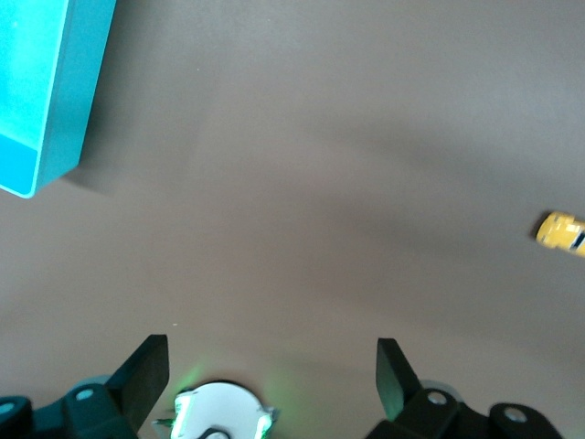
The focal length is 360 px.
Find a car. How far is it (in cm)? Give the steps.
Location: (562, 231)
Endpoints: (556, 248), (566, 213)
Size in the image = sqrt((566 - 556)^2 + (248 - 213)^2) = 36 px
Physical size: about 5.1 cm
Depth = focal length * physical size / size in the image = 360 * 5.1 / 36 = 51.0 cm
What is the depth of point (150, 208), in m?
0.535
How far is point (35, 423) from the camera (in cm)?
9.9
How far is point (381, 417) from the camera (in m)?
0.684
